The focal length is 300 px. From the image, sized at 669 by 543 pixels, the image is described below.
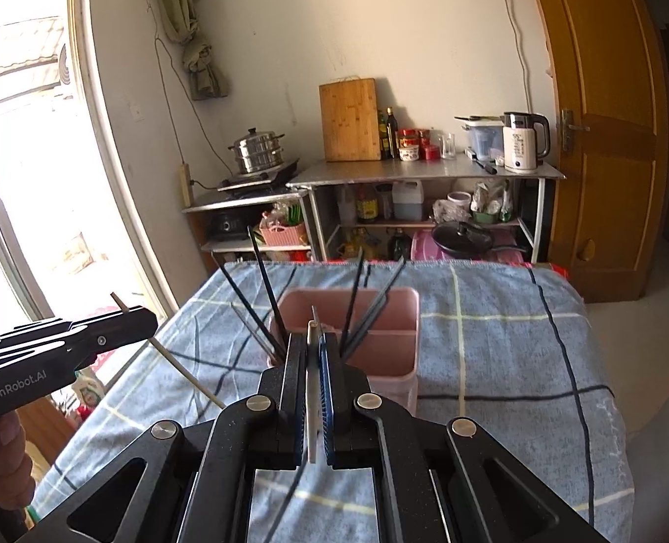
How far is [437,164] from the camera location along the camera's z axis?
1.25 metres

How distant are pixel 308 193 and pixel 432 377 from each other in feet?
3.48

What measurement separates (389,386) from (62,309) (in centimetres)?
336.3

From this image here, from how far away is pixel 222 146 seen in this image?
66.17 inches

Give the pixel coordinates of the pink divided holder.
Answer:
(390, 329)

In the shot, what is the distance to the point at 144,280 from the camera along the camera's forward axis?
4.630ft

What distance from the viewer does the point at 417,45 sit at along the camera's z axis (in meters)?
1.17

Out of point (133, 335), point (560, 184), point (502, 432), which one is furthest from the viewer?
point (560, 184)

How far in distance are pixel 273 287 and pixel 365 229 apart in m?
1.15

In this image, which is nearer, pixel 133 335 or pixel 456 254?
pixel 133 335

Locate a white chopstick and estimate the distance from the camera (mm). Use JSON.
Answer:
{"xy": [313, 409], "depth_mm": 113}

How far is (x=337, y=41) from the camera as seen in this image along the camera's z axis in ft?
4.12

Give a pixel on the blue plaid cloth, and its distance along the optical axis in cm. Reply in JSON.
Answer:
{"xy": [484, 339], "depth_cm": 39.7}

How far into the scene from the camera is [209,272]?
5.634 feet

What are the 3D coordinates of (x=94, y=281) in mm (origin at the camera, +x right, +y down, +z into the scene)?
(-2631, 125, 2584)

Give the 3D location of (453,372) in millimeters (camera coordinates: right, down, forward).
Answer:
(156, 131, 359)

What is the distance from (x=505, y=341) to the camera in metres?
0.38

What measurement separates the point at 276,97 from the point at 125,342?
1.73m

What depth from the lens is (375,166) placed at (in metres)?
1.36

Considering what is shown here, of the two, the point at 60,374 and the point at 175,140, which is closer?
the point at 60,374
